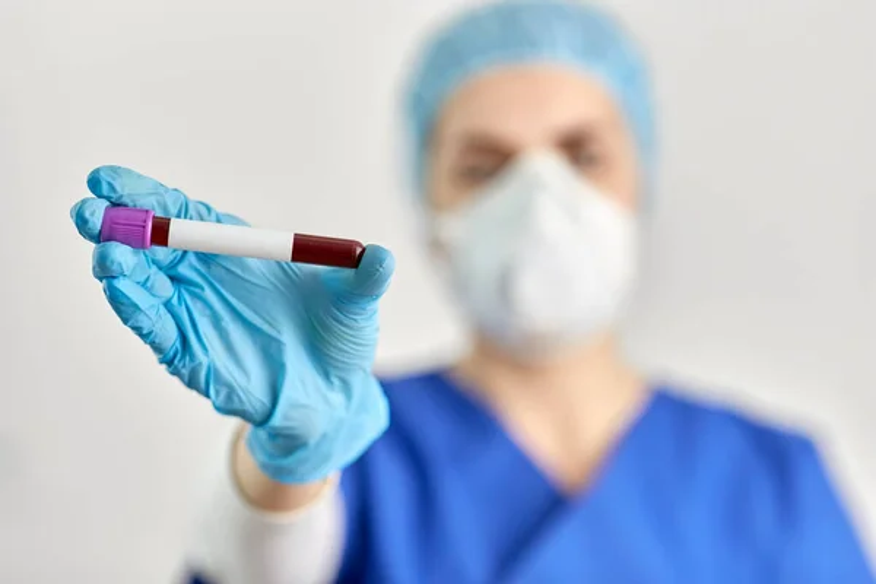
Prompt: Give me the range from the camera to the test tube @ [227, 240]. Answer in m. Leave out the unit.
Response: 0.66

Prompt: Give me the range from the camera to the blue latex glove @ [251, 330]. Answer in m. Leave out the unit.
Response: 0.70

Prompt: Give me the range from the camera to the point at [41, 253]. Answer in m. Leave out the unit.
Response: 0.81

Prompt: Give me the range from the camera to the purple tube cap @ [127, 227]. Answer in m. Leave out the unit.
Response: 0.65

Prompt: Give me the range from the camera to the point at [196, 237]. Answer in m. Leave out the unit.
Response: 0.66

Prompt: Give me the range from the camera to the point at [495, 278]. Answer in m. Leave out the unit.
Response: 0.98

